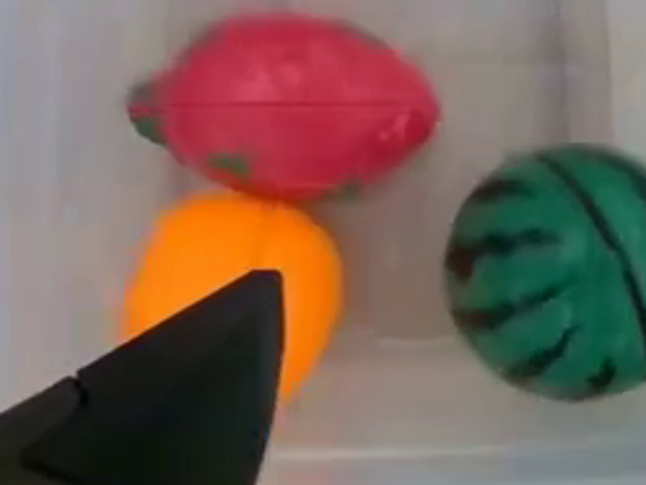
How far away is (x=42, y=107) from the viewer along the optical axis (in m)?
0.26

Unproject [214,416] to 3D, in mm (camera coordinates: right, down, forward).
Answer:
(-10, 16, 84)

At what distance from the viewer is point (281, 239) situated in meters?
0.20

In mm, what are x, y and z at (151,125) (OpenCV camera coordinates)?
(-38, -27, 197)

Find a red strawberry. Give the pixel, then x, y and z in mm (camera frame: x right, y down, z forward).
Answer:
(286,99), at (-8, -33, 192)

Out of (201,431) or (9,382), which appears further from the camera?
(9,382)

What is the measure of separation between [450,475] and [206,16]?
0.485ft

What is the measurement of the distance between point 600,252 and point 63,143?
0.521ft

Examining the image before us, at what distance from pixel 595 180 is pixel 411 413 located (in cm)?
9.4

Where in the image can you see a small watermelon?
(574,268)

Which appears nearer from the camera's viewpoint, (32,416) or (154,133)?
(32,416)

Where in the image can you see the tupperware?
(403, 193)

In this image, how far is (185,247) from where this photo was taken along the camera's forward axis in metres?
0.20

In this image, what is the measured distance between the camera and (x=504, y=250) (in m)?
0.18

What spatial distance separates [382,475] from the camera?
0.792ft

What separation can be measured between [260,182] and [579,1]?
0.360ft

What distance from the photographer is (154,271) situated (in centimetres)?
20.3

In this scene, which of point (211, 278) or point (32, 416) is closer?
point (32, 416)

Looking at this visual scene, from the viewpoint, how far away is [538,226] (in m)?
0.18

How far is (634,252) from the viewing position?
0.17 m
